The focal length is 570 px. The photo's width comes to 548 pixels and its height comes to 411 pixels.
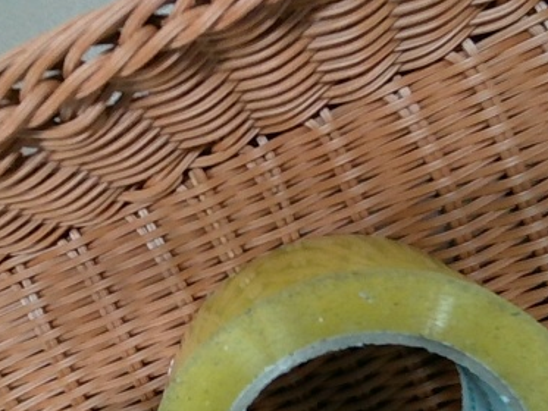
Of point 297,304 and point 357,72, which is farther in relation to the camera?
point 357,72

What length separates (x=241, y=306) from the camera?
0.415 feet

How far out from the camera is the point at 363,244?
0.150 meters

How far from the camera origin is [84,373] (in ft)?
0.578

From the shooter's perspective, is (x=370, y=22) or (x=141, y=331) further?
(x=141, y=331)

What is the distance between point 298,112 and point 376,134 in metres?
0.025

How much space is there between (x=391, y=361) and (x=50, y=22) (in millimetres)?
148

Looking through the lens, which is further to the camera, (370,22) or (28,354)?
(28,354)

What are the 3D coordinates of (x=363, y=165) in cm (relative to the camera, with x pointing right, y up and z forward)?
(2.6, 1.2, 17.0)

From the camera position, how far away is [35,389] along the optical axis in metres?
0.178

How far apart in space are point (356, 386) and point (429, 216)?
0.059 m

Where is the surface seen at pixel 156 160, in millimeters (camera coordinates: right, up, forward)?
(-32, 12, 154)

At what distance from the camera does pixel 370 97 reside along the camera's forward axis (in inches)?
6.57

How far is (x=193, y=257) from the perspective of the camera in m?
0.171

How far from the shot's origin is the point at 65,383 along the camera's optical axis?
17.7cm

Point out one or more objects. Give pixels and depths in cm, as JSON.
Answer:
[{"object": "tape", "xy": [381, 358], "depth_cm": 18.1}]

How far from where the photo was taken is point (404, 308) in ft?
0.399

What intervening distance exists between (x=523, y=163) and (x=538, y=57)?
0.030 meters
